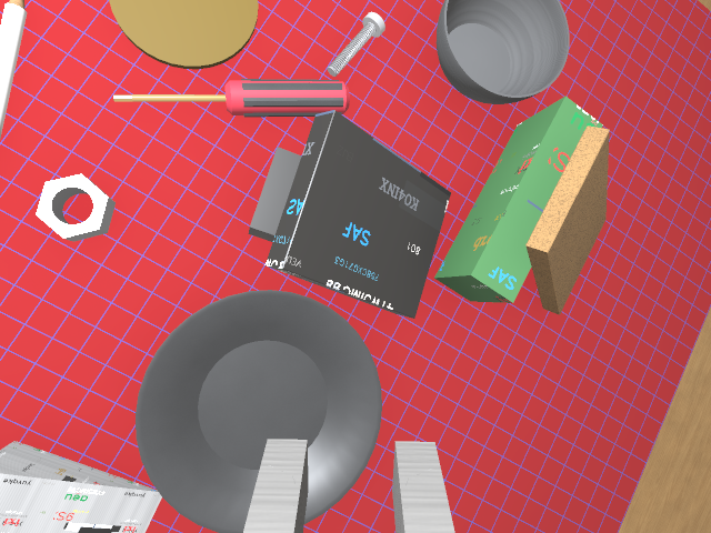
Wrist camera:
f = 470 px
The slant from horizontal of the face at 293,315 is 31°.
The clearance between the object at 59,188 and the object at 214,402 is 3 inches.
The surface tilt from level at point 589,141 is 45°.
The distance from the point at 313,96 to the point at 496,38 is 6 inches.
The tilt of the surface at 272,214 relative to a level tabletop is 0°.
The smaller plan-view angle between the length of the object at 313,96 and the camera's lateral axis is 6°.
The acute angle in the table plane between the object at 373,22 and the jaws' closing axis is 52°.
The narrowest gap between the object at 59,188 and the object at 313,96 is 2 inches.
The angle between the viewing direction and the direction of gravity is 14°.
